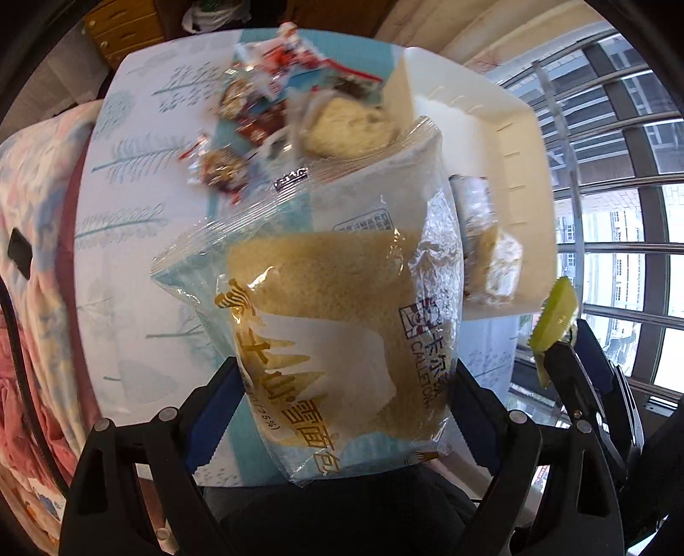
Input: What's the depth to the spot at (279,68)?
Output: 21.3 centimetres.
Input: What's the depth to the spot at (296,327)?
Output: 9.0 centimetres.
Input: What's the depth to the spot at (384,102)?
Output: 27.1 centimetres.
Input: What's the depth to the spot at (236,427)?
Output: 27.3 centimetres.
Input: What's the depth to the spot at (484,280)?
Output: 26.1 centimetres.
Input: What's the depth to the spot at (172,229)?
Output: 23.9 centimetres.
